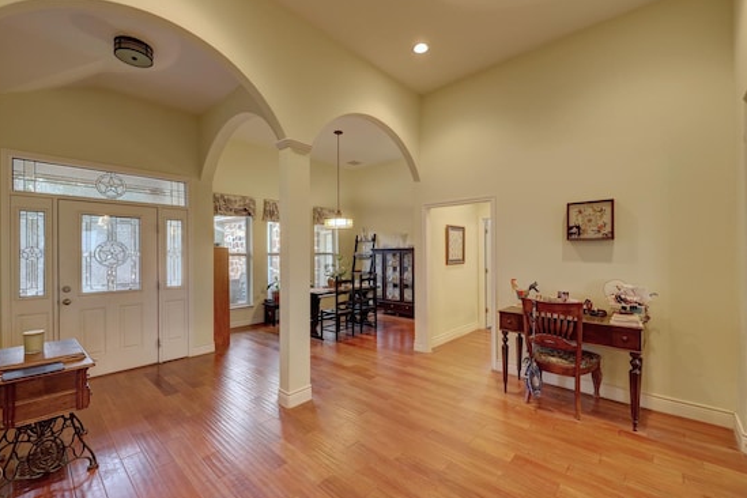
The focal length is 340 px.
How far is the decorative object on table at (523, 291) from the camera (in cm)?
347.5
